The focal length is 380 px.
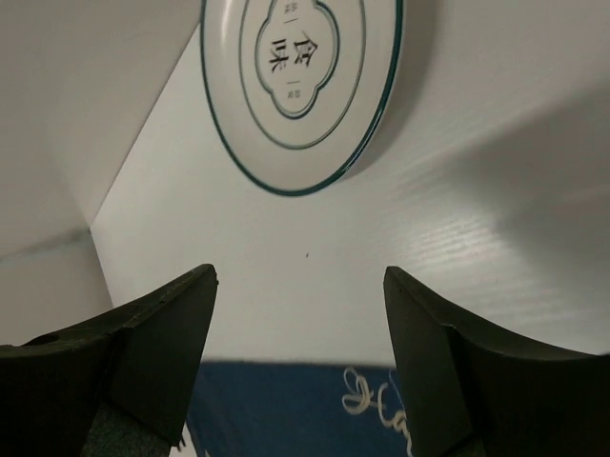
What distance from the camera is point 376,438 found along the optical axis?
247 mm

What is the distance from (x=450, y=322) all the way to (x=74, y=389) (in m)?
0.08

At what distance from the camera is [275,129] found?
26.6cm

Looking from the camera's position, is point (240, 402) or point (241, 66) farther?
point (240, 402)

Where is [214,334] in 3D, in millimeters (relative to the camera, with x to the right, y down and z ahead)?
(-111, 122, 419)

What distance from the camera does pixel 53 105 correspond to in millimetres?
358

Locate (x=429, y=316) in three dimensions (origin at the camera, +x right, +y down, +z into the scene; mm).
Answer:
(28, 22, 91)

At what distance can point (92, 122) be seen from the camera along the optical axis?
0.41 metres

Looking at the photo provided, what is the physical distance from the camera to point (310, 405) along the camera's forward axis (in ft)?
0.97

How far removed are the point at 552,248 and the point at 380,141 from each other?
0.319 ft

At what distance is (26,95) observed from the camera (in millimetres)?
332

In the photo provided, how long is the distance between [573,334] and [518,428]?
0.399ft

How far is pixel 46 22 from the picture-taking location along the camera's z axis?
0.27m

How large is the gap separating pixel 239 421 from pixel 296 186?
0.997ft

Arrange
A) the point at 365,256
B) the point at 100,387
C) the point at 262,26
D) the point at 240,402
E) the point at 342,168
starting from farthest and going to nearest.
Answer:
the point at 240,402 > the point at 262,26 > the point at 365,256 > the point at 342,168 > the point at 100,387

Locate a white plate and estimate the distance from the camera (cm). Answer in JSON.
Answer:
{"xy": [300, 86], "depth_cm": 24.0}

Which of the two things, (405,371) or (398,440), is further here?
(398,440)

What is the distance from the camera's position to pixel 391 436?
0.24 meters
